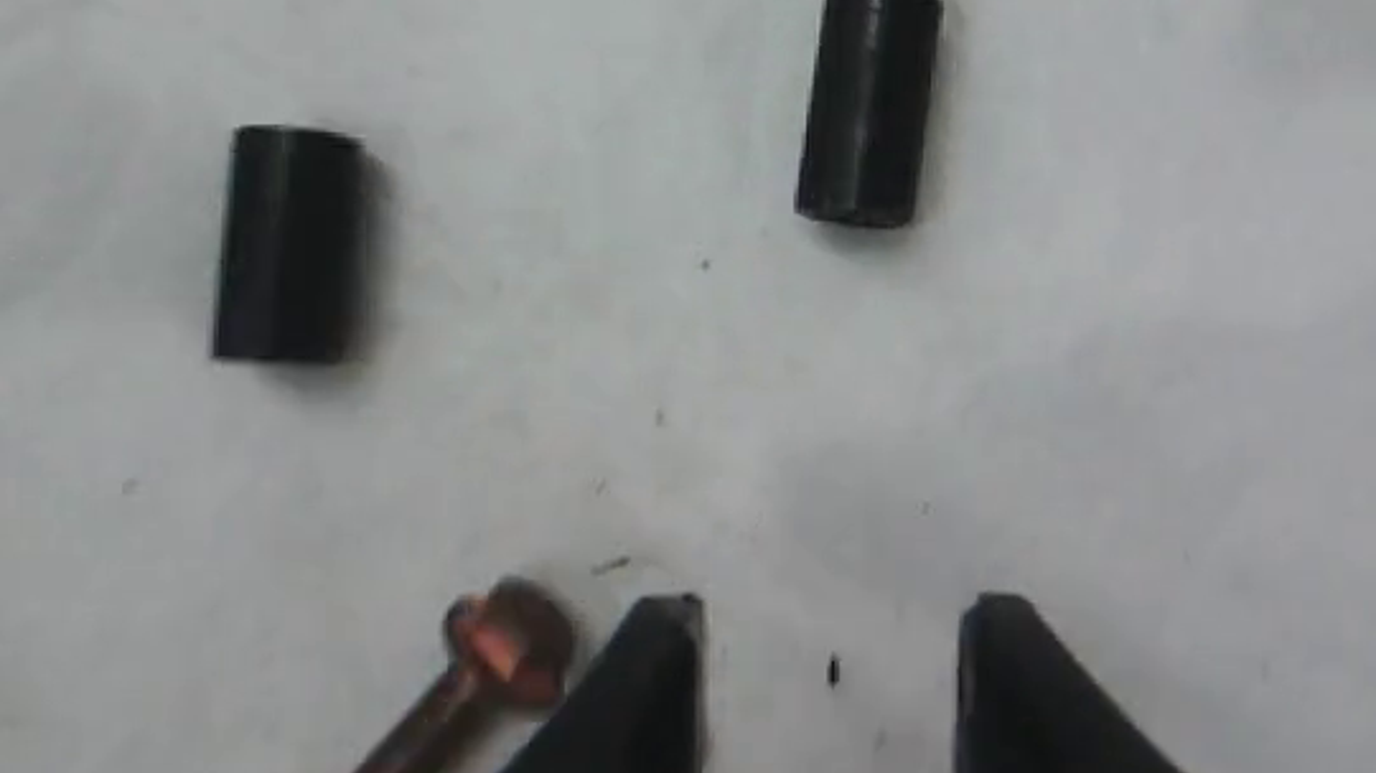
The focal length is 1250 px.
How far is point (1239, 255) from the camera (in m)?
0.200
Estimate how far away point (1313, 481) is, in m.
0.198
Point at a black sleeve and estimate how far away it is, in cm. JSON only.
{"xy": [866, 100], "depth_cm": 18.6}
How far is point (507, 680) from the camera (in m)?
0.188
